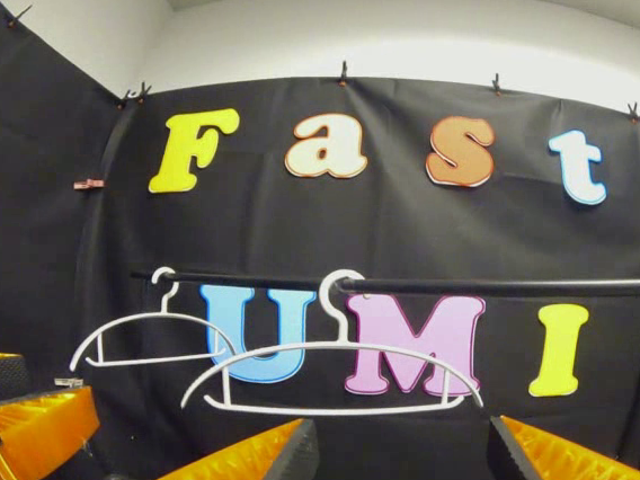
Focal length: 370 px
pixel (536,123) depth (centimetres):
96.0
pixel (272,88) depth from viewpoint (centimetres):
111.2
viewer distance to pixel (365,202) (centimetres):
97.8
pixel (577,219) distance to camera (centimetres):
85.8
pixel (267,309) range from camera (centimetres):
93.4
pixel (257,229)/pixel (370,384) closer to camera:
pixel (370,384)
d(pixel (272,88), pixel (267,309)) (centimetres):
79.5
